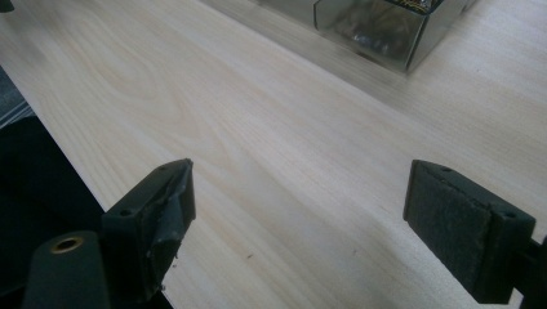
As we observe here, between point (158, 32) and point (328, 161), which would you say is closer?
point (328, 161)

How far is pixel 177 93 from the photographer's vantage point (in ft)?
0.584

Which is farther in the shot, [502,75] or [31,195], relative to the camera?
[31,195]

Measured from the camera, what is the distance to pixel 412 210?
0.301ft

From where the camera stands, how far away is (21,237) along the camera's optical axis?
189mm

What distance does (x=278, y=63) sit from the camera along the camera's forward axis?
176 mm

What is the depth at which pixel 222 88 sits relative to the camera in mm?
174

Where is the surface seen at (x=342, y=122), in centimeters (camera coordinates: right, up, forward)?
(3.7, 1.7, 14.9)

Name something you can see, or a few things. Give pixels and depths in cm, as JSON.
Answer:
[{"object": "box", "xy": [381, 32], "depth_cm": 13.9}]

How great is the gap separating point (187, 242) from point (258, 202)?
39 millimetres

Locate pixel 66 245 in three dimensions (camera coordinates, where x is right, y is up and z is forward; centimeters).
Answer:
(-4.6, -2.0, 6.2)

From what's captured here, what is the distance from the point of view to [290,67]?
0.172 m

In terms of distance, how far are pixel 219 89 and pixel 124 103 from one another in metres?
0.065

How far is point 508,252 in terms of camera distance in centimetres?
6.2

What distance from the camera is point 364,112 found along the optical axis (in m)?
0.150

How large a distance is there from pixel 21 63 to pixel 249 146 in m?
0.208

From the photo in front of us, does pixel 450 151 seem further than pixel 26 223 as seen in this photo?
No

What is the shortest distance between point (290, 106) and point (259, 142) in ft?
0.092
